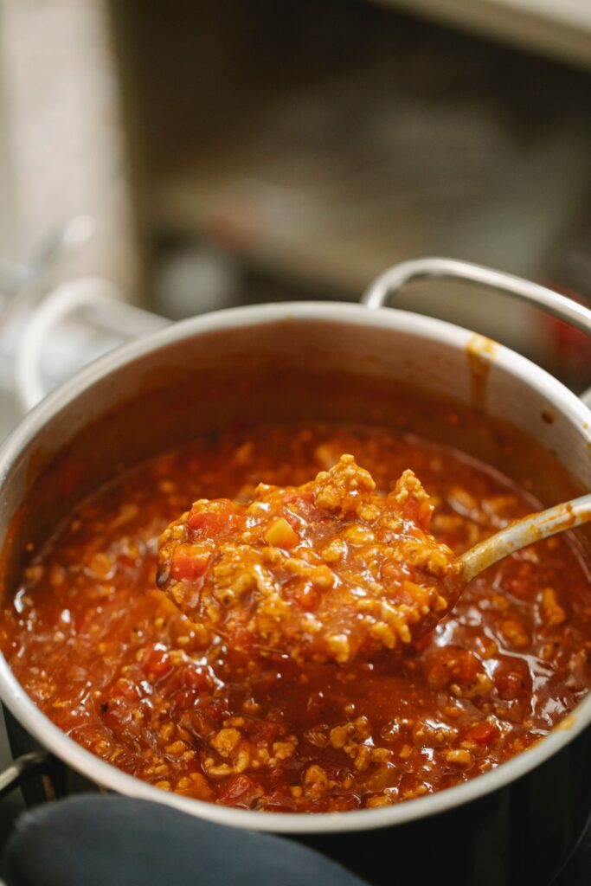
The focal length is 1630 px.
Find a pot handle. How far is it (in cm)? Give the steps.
Location: (64, 307)
Edge pixels: (14, 368), (122, 300)
Apparent span = sqrt((122 - 14)^2 + (368 - 300)^2) = 128 px
Physical span ≈ 5.5 cm
Depth = focal length * physical span / apparent span = 1630 * 5.5 / 128 = 70.0 cm
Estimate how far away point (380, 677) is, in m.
0.567
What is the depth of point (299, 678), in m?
0.565
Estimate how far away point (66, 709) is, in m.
0.570
